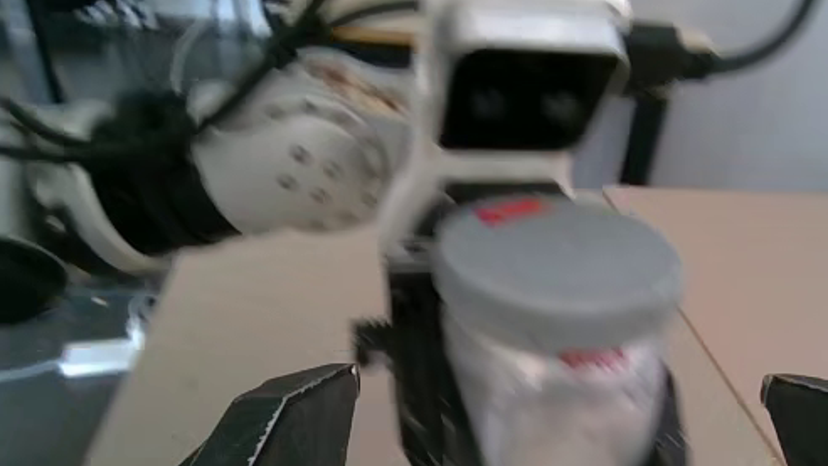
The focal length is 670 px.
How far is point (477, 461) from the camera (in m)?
0.131
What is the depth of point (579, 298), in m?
0.113
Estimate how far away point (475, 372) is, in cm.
12.4
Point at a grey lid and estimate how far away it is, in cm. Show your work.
Pixel: (549, 276)
Endpoints: (435, 275), (680, 275)
Span in pixels = 680 - 435 = 245 px
Real span ~ 4.6 cm
Distance = focal length * real span / span in pixels = 670 * 4.6 / 245 = 12.6 cm
